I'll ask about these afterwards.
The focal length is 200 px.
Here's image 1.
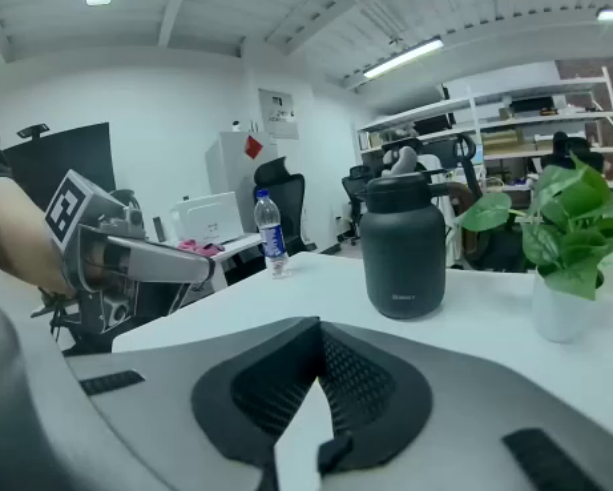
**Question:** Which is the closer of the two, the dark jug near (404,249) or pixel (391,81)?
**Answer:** dark jug near (404,249)

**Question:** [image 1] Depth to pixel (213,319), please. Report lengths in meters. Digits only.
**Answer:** 0.41

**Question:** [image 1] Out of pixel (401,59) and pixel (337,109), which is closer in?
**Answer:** pixel (401,59)

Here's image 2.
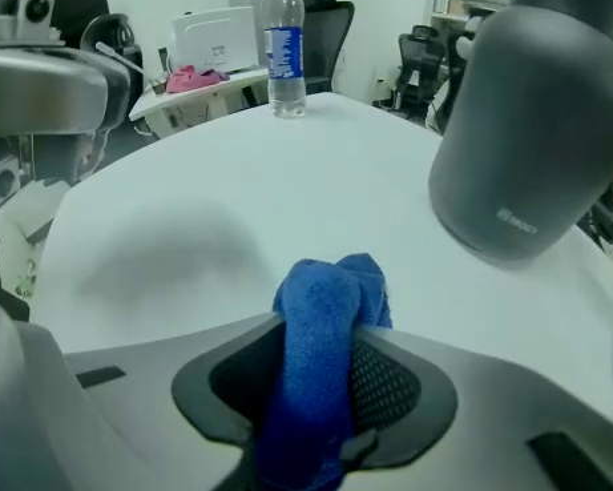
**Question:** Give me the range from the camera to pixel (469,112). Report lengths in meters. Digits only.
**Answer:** 0.09

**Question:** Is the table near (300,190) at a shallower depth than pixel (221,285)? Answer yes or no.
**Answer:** No.

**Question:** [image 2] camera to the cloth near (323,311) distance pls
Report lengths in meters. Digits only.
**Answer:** 0.10

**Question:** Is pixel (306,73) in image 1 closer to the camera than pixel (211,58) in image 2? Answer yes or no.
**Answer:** No.

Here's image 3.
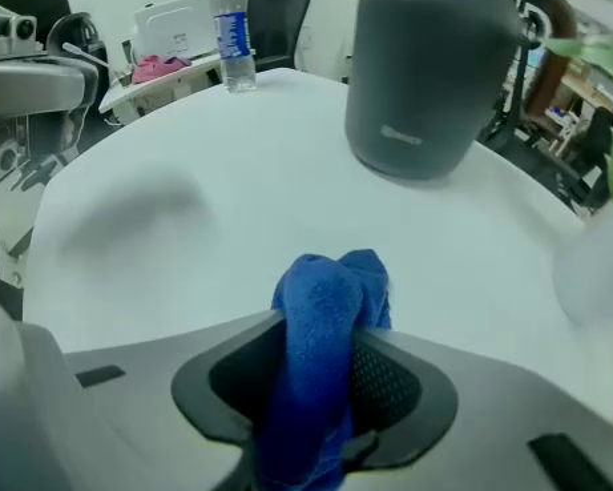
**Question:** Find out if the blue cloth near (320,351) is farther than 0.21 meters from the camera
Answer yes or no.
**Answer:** No.

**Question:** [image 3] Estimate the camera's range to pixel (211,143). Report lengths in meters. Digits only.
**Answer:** 0.22

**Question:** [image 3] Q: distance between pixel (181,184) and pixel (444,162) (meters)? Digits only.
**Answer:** 0.25

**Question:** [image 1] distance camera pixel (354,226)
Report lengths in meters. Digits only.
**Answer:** 2.94

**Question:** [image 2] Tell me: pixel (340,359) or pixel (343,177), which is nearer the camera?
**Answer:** pixel (340,359)

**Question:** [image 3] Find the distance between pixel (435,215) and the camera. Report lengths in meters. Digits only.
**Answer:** 0.16

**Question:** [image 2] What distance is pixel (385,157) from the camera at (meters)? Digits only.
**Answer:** 0.21

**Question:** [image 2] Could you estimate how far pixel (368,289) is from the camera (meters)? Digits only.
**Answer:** 0.12

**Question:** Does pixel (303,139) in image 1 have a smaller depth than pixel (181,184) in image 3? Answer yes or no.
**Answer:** No.

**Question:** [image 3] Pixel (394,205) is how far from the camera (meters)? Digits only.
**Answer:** 0.17

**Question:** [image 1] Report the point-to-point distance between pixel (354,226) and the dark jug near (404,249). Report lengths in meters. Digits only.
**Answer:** 2.77

